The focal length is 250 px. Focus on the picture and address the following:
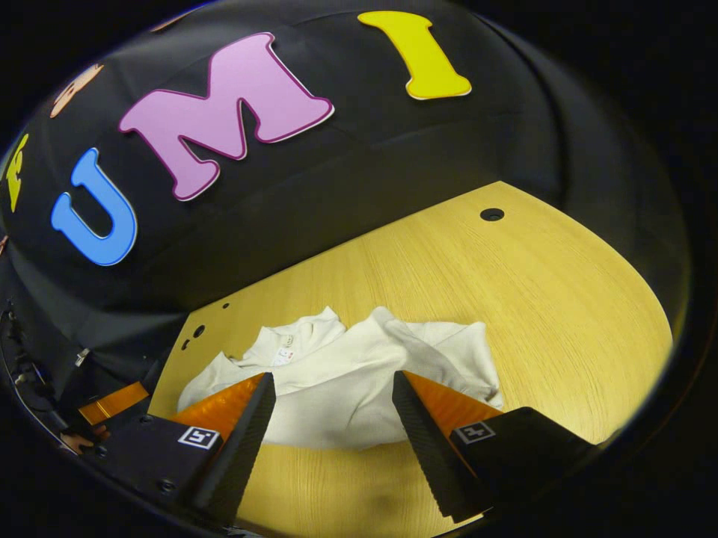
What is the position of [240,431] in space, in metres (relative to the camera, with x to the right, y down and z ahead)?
(-0.044, 0.074, 0.065)

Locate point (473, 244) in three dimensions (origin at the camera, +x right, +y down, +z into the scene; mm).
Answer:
(224, -54, 427)

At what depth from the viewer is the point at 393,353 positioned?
0.310m

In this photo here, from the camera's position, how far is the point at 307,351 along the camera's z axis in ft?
1.219

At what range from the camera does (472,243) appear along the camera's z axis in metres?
0.432

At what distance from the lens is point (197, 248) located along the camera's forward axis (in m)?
0.463

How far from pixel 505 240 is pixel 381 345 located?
0.317 metres

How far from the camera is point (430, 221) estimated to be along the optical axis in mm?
546

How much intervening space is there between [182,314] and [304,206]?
581 millimetres

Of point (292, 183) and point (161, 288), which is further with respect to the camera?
point (161, 288)

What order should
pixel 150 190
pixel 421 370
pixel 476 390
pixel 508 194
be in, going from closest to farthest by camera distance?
pixel 476 390 → pixel 421 370 → pixel 150 190 → pixel 508 194

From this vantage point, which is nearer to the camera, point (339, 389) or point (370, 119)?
point (339, 389)

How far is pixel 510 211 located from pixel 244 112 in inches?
22.74

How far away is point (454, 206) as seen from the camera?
55.4 cm

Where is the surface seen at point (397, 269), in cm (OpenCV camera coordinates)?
(7.6, 0.1, 46.5)

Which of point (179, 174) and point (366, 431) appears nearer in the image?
point (366, 431)

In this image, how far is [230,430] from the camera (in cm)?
6.4

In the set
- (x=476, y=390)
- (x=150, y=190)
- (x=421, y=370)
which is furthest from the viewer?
(x=150, y=190)

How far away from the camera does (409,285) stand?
16.41 inches

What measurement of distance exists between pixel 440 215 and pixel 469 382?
1.451ft

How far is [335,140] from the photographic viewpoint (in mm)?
371

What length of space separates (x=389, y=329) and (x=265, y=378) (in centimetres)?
25.0

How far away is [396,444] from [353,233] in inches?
19.27
